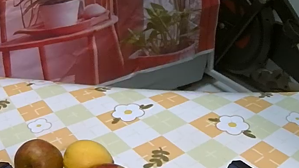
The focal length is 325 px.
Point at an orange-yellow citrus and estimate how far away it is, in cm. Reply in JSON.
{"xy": [88, 159], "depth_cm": 39.8}
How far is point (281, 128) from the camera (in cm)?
48.9
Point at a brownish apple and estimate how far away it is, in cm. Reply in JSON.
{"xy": [39, 161], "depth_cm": 39.4}
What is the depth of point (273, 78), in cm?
145.3
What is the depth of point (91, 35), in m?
1.133
